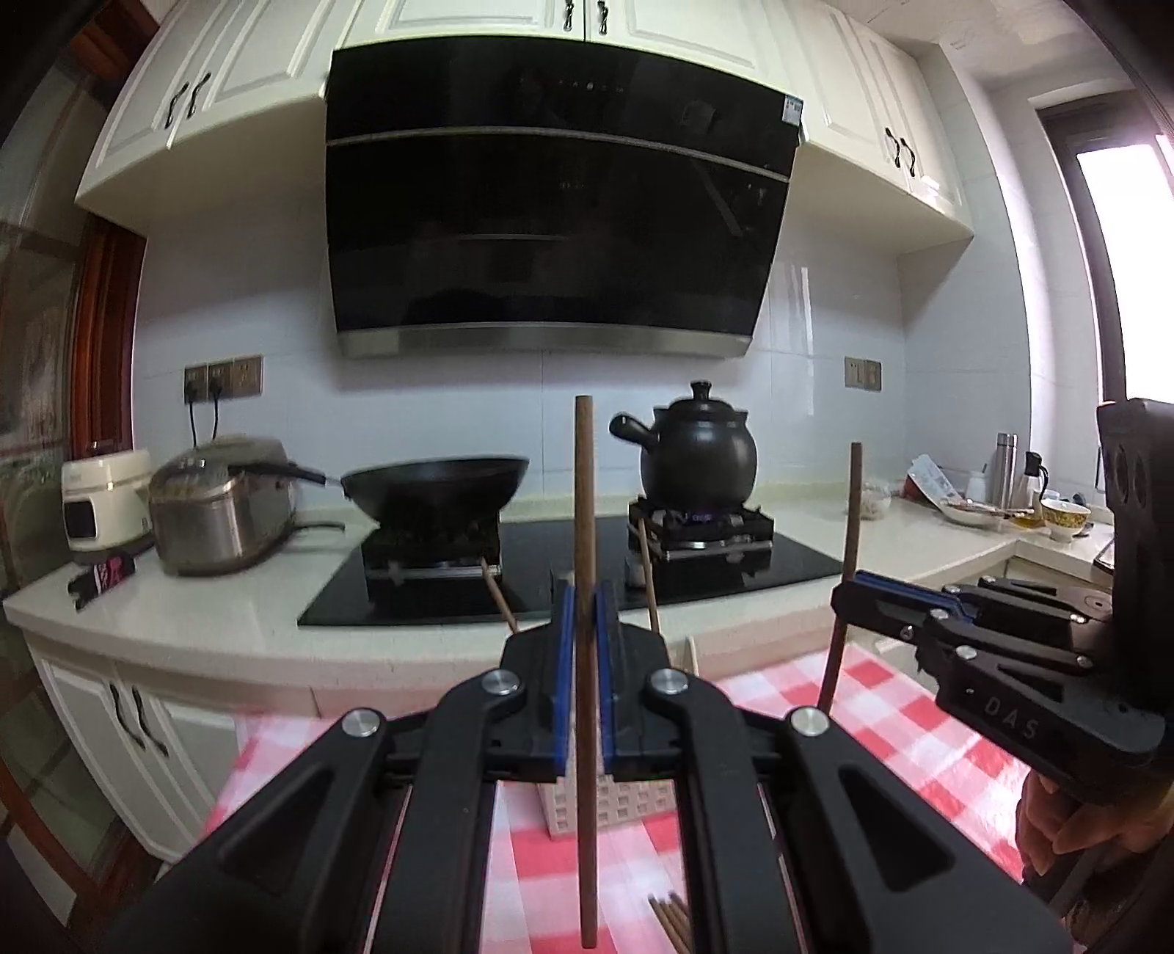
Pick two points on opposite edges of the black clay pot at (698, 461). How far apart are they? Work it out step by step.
Real size ≈ 19.5 cm
Edge pixels: (671, 404), (716, 512)
Size in pixels = √((716 − 671)² + (512 − 404)²) = 117 px
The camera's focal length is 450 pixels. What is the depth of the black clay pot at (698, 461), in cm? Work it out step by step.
Depth = focal length × real size / size in pixels = 450 × 19.5 / 117 = 75.0 cm
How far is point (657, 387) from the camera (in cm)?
104.8
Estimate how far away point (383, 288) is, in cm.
73.5
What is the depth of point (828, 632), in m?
0.55
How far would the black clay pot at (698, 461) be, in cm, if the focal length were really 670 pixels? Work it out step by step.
Depth = focal length × real size / size in pixels = 670 × 19.5 / 117 = 111.7 cm
